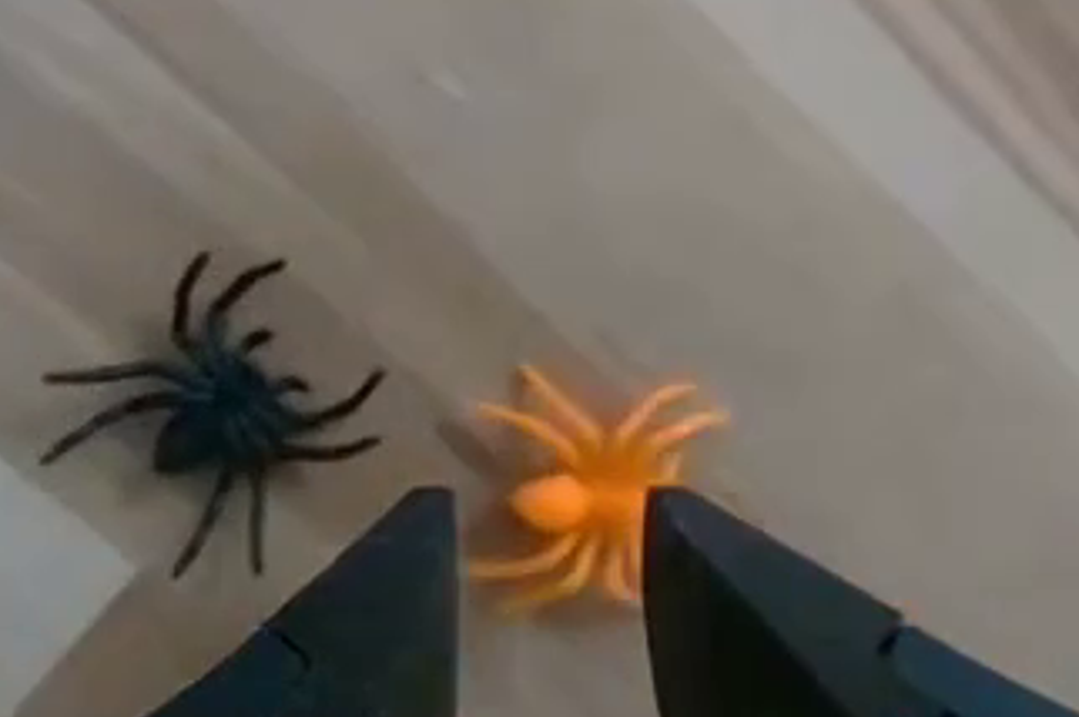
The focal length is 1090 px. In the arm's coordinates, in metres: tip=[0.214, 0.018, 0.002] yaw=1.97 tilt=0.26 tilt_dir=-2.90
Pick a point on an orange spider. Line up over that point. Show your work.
Orange spider: at (584, 487)
Going straight down, the gripper lands at: (553, 499)
Offset right in the image ≈ 0.004 m
Offset up in the image ≈ 0.001 m
Image right, in the arm's axes = (cos(yaw), sin(yaw)) = (cos(1.97), sin(1.97)) = (-0.389, 0.921)
Image up, in the arm's axes = (-sin(yaw), cos(yaw)) = (-0.921, -0.389)
Move = offset right × image right + offset up × image up = 0.004 × (-0.389, 0.921) + 0.001 × (-0.921, -0.389) = (-0.002, 0.003) m
Goal = tip + move = (0.214, 0.018) + (-0.002, 0.003) = (0.212, 0.021) m
Distance to move = √((-0.002)² + 0.003²) = 0.004 m
Lined up before moving (within 0.02 m)? 0.004 < 0.02, so yes
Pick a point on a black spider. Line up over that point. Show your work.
Black spider: at (212, 407)
Going straight down, the gripper lands at: (553, 499)
Offset right in the image ≈ -0.037 m
Offset up in the image ≈ 0.010 m
Image right, in the arm's axes = (cos(yaw), sin(yaw)) = (cos(1.97), sin(1.97)) = (-0.389, 0.921)
Image up, in the arm's axes = (-sin(yaw), cos(yaw)) = (-0.921, -0.389)
Move = offset right × image right + offset up × image up = -0.037 × (-0.389, 0.921) + 0.010 × (-0.921, -0.389) = (0.005, -0.038) m
Goal = tip + move = (0.214, 0.018) + (0.005, -0.038) = (0.219, -0.020) m
Distance to move = √(0.005² + (-0.038)²) = 0.038 m
Lined up before moving (within 0.02 m)? 0.038 ≥ 0.02, so no
